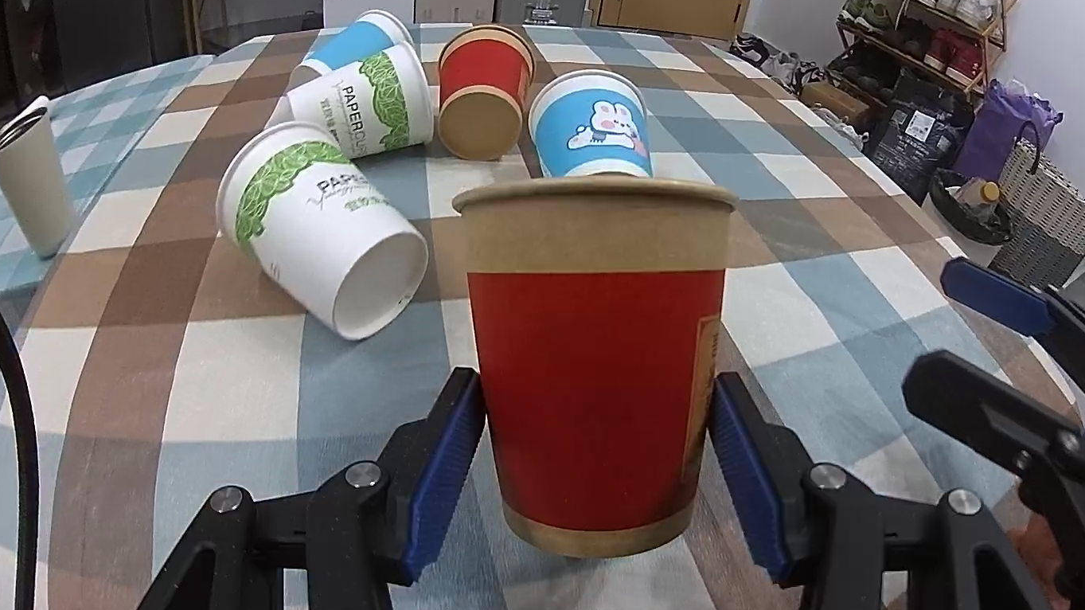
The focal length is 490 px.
With the gripper opened to 3 centimeters, will the red cup at (597,365) fit between the fingers? Write 1 for yes and 0 for no.
Answer: 0
Could you estimate how far the red cup at (597,365) is from the camera?
Answer: Roughly 9.7 centimeters
Which of the plain blue cup at (353,42) or the blue bunny cup at (593,126) is the shorter distance from the camera?
Answer: The blue bunny cup
